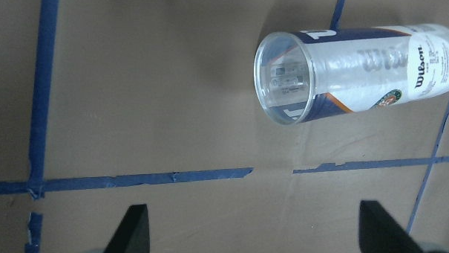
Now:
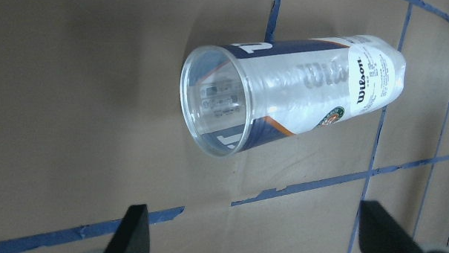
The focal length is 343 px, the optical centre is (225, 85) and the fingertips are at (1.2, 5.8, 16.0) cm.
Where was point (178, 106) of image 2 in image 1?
[252, 82]
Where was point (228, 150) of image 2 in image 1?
[292, 120]
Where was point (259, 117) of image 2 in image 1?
[320, 93]
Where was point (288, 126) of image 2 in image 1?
[346, 103]
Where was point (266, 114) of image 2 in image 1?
[327, 91]
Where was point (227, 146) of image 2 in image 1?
[291, 118]
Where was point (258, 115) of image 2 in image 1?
[319, 91]
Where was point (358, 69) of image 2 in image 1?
[418, 56]
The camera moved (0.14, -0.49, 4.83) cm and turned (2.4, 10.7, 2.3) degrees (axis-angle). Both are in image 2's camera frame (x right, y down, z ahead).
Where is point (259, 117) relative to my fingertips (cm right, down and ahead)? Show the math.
Match in image 1: (320, 93)
Lens distortion: small
With the camera's turn undone = (320, 93) rotated by (-2.4, -10.7, -2.3) degrees = (254, 104)
Parallax in y = 104 - 117 = -13 px
Pixels from centre = 104 - 85 = 19 px
Depth = (focal length * move down - pixels from centre * move ahead) / parallax = (343 * (-0.49) - 19 * 4.83) / (-13) = (-168.07 - 91.77) / (-13) = -259.84 / (-13) = 20.0 cm
Right of the camera = (x - centre x) * depth / focal length = (259 - 225) * 20.0 / 343 = 2.0 cm
Down from the camera = (y - centre y) * depth / focal length = (117 - 85) * 20.0 / 343 = 1.9 cm
Offset = (right, down, depth) - fingertips = (2.0, 1.9, 20.0) - (1.2, 5.8, 16.0) = (0.8, -3.9, 4.0) cm
Would closing now pinch that exact spot? no
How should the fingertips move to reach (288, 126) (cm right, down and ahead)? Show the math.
Match in image 1: (346, 103)
Lens distortion: small
With the camera's turn undone = (346, 103) rotated by (-2.4, -10.7, -2.3) degrees = (279, 113)
Parallax in y = 113 - 126 = -13 px
Pixels from centre = 113 - 85 = 28 px
Depth = (focal length * move down - pixels from centre * move ahead) / parallax = (343 * (-0.49) - 28 * 4.83) / (-13) = (-168.07 - 135.24) / (-13) = -303.31 / (-13) = 23.3 cm
Right of the camera = (x - centre x) * depth / focal length = (288 - 225) * 23.3 / 343 = 4.3 cm
Down from the camera = (y - centre y) * depth / focal length = (126 - 85) * 23.3 / 343 = 2.8 cm
Offset = (right, down, depth) - fingertips = (4.3, 2.8, 23.3) - (1.2, 5.8, 16.0) = (3.1, -3.0, 7.3) cm
Would closing now pinch that exact spot? no
